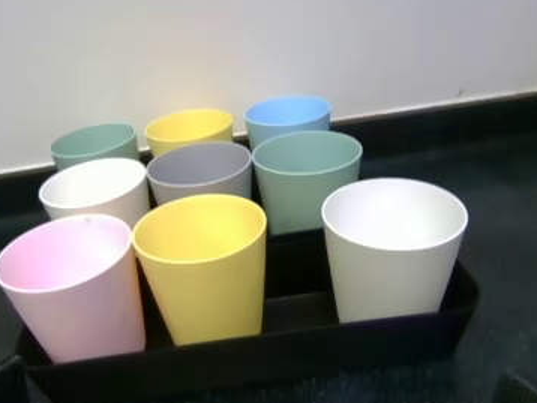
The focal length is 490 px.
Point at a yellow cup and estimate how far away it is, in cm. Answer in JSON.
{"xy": [201, 234], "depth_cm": 32.0}
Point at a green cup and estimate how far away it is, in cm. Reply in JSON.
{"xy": [305, 159], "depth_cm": 40.6}
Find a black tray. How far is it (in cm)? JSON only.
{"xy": [308, 345], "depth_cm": 28.0}
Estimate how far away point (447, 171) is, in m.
0.501
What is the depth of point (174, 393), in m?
0.290
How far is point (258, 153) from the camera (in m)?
0.392
